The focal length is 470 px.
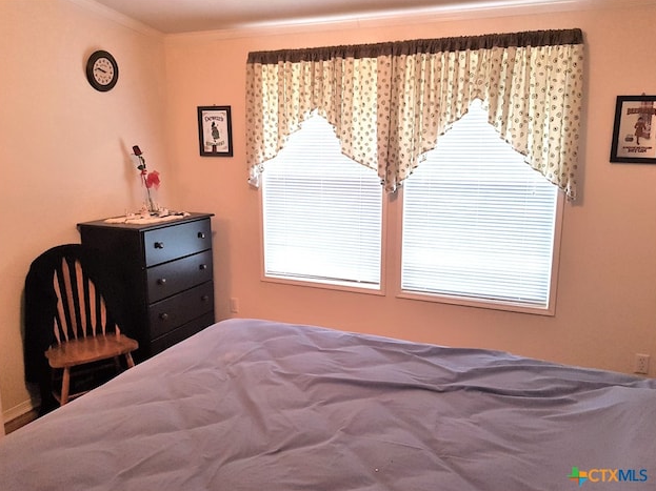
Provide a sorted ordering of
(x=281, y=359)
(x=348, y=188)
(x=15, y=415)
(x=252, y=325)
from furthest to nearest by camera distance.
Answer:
(x=348, y=188), (x=15, y=415), (x=252, y=325), (x=281, y=359)

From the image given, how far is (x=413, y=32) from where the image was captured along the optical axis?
10.1ft

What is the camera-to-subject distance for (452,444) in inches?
53.8

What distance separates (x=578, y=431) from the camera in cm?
142

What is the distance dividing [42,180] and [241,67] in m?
1.60

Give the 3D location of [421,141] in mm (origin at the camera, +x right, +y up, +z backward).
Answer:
(609, 677, -3065)

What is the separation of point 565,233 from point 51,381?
320 cm

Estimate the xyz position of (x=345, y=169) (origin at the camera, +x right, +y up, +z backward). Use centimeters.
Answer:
(13, 55, -341)

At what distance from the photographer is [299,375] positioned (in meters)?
1.77

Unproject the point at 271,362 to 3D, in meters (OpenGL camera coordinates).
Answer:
(-0.23, -0.47, -1.90)

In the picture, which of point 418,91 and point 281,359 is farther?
point 418,91

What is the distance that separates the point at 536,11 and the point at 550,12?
8cm

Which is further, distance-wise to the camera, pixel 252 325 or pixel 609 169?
pixel 609 169

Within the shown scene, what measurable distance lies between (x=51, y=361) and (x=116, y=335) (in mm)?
405

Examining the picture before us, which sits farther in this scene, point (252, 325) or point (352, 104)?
point (352, 104)

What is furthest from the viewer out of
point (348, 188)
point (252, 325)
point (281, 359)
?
point (348, 188)

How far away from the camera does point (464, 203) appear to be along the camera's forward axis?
3155 millimetres

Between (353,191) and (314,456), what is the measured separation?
2.34 meters

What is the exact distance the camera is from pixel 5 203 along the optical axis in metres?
2.56

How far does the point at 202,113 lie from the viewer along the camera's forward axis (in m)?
3.70

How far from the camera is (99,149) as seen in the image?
3.16 m

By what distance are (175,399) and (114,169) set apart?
7.27 feet

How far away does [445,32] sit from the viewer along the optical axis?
9.87 ft
